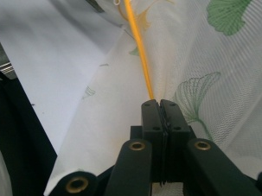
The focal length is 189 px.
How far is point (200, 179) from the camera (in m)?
0.06
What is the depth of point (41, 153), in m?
0.25
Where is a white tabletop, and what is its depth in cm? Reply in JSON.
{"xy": [47, 48], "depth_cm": 28.4}
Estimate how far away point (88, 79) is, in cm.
24.6
